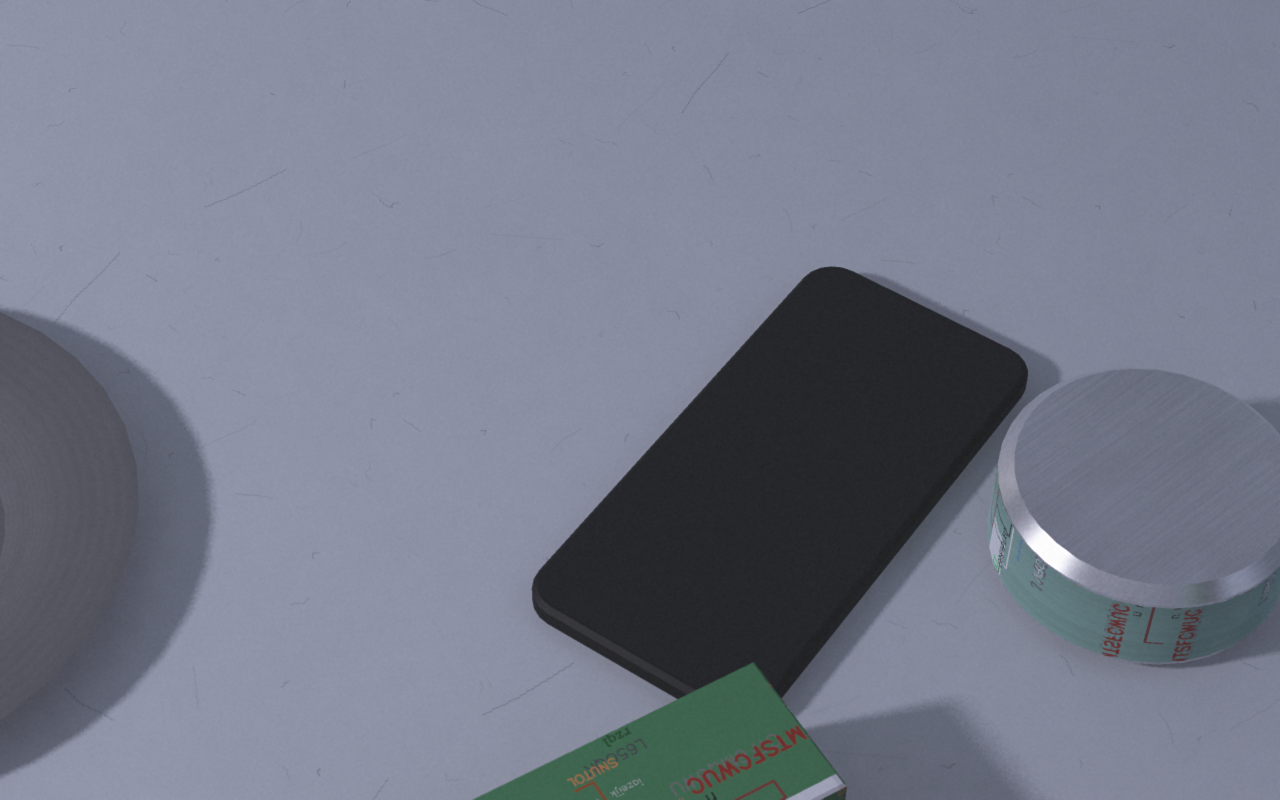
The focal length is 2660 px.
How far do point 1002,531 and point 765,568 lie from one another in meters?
0.067

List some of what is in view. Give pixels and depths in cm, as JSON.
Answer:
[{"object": "can", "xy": [1139, 515], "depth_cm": 72.6}]

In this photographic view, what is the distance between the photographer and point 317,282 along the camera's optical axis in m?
0.827

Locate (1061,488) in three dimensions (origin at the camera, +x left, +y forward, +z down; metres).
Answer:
(-0.116, 0.732, 0.024)

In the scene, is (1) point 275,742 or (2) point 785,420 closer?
(1) point 275,742

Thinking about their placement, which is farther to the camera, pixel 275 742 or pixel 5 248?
pixel 5 248

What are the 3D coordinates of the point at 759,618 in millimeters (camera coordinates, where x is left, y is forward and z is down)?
(-33, 735, 60)

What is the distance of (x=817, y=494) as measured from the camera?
2.506ft

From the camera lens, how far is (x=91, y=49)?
2.939 feet

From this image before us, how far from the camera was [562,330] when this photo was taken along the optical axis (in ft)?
2.674

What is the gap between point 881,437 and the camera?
77.8 cm

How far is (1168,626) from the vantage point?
0.718 metres

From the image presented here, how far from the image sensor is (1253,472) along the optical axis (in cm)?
73.6

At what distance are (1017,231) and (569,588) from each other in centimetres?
20.4

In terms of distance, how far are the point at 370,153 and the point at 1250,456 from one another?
0.989 feet

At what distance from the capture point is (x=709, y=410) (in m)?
0.784

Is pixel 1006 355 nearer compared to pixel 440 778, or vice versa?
pixel 440 778

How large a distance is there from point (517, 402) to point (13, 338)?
0.495ft
